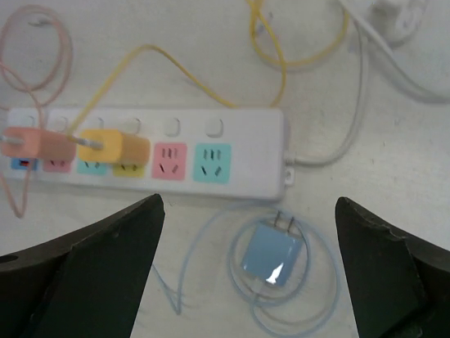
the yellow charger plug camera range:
25.8 cm.
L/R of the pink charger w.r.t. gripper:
Left.
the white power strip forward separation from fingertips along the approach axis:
10.6 cm.
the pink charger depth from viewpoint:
28.0 cm.
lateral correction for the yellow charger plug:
Left.
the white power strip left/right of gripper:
Left.
